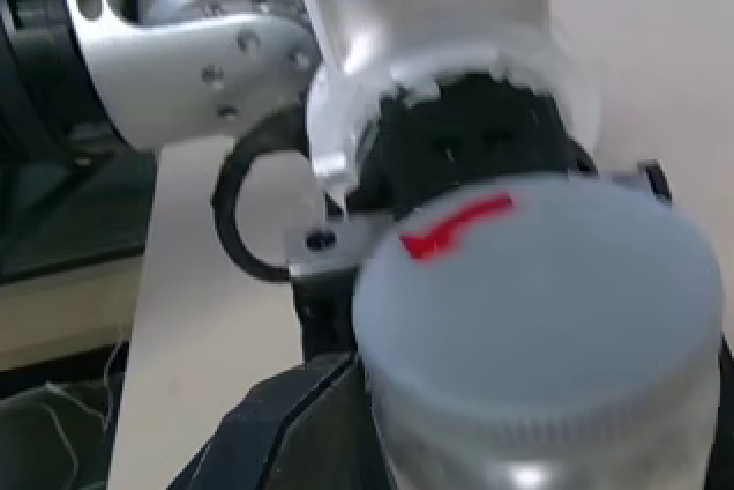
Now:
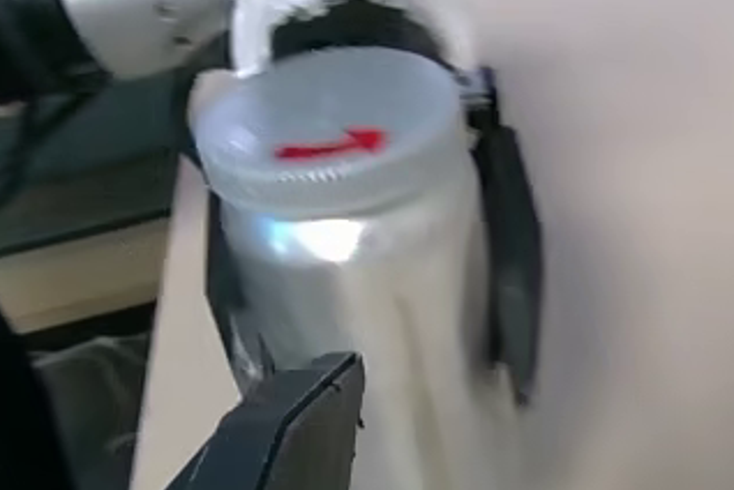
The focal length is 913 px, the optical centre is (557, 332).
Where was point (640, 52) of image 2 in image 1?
[690, 114]
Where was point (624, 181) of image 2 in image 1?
hidden
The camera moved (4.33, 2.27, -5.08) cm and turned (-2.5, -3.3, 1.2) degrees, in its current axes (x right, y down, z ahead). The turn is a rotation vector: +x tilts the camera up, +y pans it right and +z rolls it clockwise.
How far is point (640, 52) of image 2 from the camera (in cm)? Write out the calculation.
Match in image 1: (690, 114)
Lens distortion: small
Corrected for the turn = (690, 114) rotated by (2.5, 3.3, -1.2) degrees = (741, 66)
Disparity in x = 741 - 640 = 101 px
Pixels from centre = 741 - 557 = 184 px
Depth = (focal length * move right - pixels from centre * move ahead) / disparity = (913 * 4.33 - 184 * (-5.08)) / 101 = (3953.29 - (-934.72)) / 101 = 4888.01 / 101 = 48.4 cm
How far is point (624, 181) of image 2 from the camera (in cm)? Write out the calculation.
Match in image 1: hidden, so can't triangulate
Depth ≈ 41.7 cm
